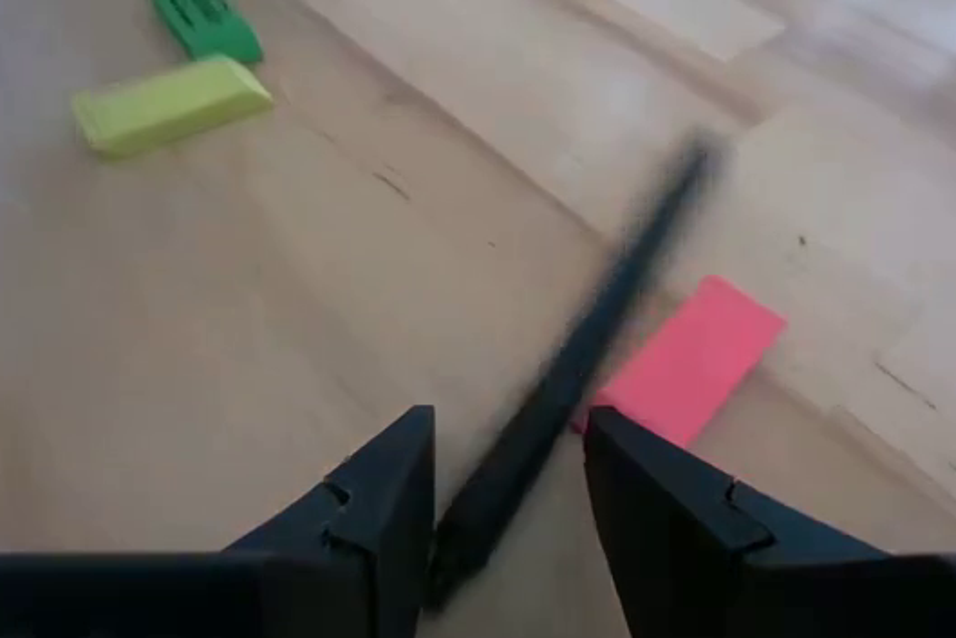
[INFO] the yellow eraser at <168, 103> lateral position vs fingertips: Left 3.6 in
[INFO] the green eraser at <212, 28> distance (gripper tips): 6.3 in
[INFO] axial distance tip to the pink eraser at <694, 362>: 0.6 in
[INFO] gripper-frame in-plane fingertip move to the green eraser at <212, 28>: Left 3.5 in and up 3.2 in
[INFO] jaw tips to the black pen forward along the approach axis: 0.9 in
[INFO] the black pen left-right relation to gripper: Right
